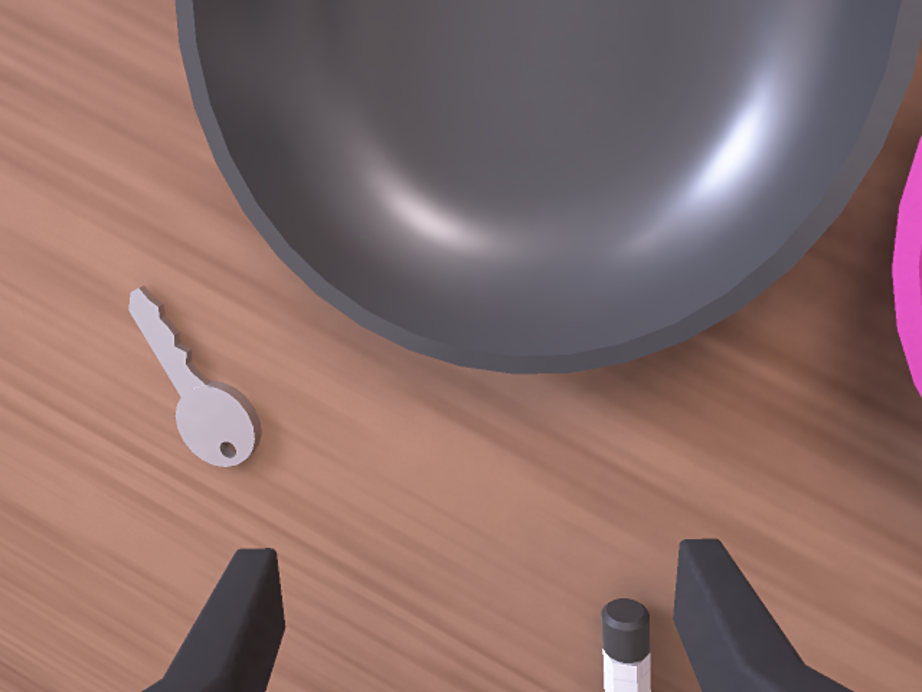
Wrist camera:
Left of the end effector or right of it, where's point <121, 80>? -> left
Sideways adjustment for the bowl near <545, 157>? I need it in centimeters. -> right by 1.1 cm
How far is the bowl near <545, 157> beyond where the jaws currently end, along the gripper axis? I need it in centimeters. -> about 2.5 cm
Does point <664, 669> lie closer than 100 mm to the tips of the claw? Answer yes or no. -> yes
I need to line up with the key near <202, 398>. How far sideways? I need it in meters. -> left by 0.057 m
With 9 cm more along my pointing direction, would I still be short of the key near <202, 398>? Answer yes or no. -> no
